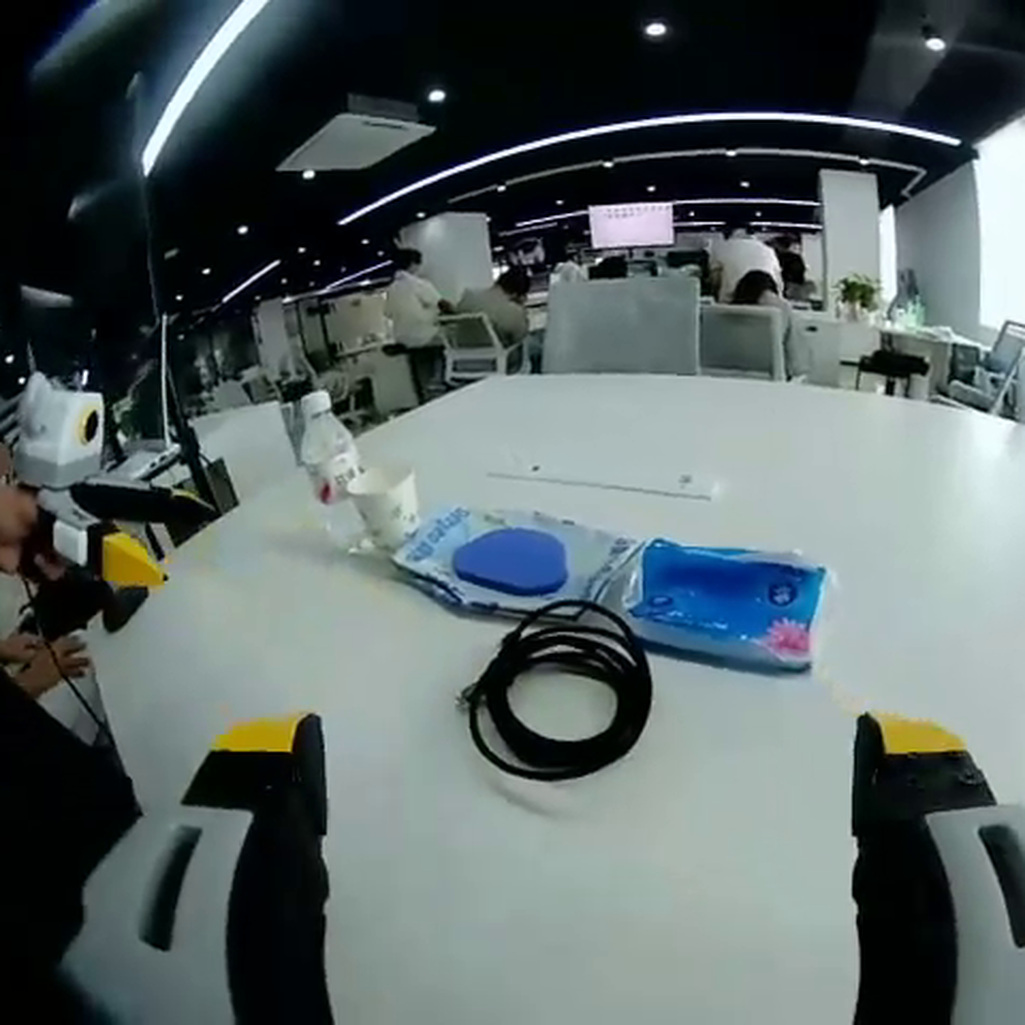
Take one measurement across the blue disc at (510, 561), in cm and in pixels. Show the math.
True size ≈ 10.3 cm
Endpoints: (453, 561), (564, 561)
Size in the image = 564 - 453 = 111 px
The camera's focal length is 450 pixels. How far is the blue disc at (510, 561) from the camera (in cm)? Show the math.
Depth = focal length · true size / size in the image = 450 · 10.3 / 111 = 41.8 cm
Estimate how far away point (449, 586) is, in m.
0.383
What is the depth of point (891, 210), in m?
3.087
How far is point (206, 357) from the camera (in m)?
3.657
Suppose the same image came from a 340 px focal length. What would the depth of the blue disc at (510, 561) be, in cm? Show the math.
Depth = focal length · true size / size in the image = 340 · 10.3 / 111 = 31.5 cm
